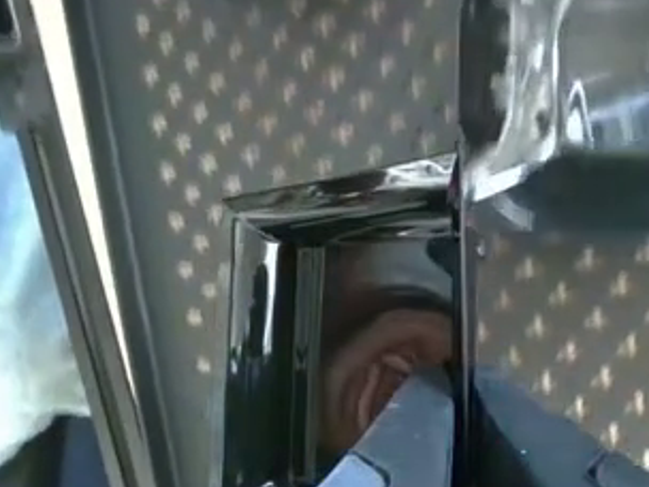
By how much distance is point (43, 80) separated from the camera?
0.251 meters

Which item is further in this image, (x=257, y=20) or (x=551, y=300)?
(x=257, y=20)

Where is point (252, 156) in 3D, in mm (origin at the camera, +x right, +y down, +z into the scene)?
(-21, -26, 220)

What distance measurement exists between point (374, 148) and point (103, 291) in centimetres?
11.0

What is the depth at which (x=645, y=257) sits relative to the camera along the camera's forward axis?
0.171 m

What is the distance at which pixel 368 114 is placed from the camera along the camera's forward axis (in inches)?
7.98

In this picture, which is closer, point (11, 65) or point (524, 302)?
point (524, 302)

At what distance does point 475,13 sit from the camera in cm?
17.6

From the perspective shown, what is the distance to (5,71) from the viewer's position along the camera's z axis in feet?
0.817

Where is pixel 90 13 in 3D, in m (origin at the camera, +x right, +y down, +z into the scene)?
(-0.076, -0.075, 0.244)

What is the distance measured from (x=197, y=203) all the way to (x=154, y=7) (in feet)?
0.208

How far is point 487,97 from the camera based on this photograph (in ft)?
0.567

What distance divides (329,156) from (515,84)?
6.2 cm

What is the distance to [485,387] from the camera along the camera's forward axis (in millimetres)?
93

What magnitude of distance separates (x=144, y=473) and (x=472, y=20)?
18.1 centimetres

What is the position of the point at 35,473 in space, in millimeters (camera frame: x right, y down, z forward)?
(-270, 217, 675)

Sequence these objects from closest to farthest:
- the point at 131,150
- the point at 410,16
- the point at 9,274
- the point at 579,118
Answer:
1. the point at 579,118
2. the point at 410,16
3. the point at 131,150
4. the point at 9,274

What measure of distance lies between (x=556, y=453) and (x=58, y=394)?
1.269 ft

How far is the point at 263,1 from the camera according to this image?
0.215m

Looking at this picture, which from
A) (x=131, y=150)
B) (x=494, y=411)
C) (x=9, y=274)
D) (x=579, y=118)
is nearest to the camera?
(x=494, y=411)

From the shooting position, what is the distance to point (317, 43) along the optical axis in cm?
20.9

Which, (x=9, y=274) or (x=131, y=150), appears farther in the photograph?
(x=9, y=274)

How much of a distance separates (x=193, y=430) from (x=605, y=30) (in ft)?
0.575
